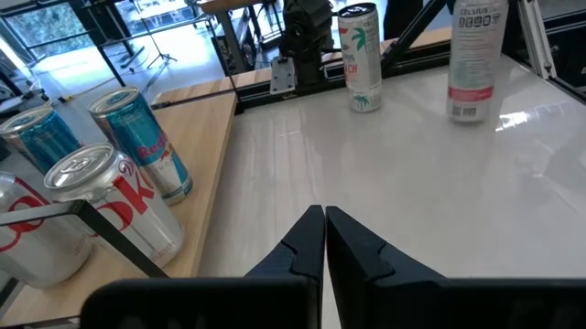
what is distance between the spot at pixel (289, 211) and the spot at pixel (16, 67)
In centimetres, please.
445.8 centimeters
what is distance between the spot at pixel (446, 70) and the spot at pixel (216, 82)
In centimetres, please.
47.3 centimeters
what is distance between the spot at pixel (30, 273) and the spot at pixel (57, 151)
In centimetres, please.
12.5 centimeters
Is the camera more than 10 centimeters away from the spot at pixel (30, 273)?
Yes
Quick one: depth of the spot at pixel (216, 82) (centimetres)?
66.9 centimeters
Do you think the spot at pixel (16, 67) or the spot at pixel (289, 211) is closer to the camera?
The spot at pixel (289, 211)
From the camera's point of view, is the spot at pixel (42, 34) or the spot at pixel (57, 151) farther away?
The spot at pixel (42, 34)
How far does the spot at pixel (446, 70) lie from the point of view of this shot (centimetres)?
54.0 centimeters
